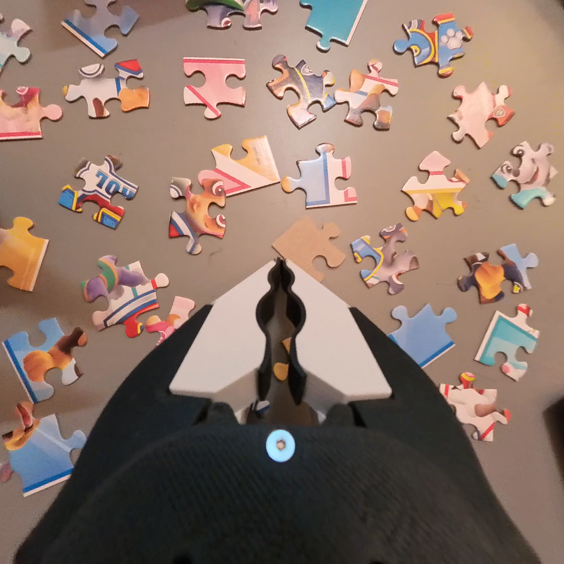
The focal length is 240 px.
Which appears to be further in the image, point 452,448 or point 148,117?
point 148,117

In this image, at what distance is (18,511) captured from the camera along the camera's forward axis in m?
0.14

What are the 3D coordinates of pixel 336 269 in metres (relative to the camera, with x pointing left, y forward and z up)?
(-0.037, 0.160, 0.008)

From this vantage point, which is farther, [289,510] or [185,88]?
[185,88]

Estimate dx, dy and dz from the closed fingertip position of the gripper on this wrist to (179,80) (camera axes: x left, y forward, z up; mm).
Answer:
(70, 8, 122)

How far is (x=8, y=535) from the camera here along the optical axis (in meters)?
0.14

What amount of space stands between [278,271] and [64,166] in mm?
157

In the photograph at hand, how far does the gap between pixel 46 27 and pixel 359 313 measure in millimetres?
268

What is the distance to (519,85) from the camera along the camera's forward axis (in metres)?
0.17

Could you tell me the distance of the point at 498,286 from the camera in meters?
0.16

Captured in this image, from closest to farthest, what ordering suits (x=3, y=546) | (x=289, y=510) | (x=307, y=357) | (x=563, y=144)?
(x=289, y=510) → (x=307, y=357) → (x=3, y=546) → (x=563, y=144)

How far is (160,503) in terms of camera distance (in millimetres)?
42

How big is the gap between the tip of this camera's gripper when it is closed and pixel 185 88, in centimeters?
13.2

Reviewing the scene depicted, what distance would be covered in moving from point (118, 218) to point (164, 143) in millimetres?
58

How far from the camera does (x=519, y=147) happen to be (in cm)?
17.0

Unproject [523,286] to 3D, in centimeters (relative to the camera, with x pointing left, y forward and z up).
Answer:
(-16.8, 16.5, -0.3)

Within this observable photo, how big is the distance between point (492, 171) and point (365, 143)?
0.310 feet

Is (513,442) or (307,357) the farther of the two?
(513,442)

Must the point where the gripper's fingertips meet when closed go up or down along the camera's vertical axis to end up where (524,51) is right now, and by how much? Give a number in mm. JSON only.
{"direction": "up", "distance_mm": 157}

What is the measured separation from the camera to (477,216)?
16.7 centimetres

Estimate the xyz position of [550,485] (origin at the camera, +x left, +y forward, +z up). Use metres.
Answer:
(-0.179, 0.158, -0.136)

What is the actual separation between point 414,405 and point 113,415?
0.08 metres

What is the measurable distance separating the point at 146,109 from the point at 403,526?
0.23m

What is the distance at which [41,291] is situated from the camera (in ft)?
0.48

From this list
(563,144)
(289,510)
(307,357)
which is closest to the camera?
(289,510)

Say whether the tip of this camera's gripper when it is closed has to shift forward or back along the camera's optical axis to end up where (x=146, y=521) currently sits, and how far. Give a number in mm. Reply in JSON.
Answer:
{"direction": "back", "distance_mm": 112}

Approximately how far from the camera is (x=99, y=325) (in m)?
0.15
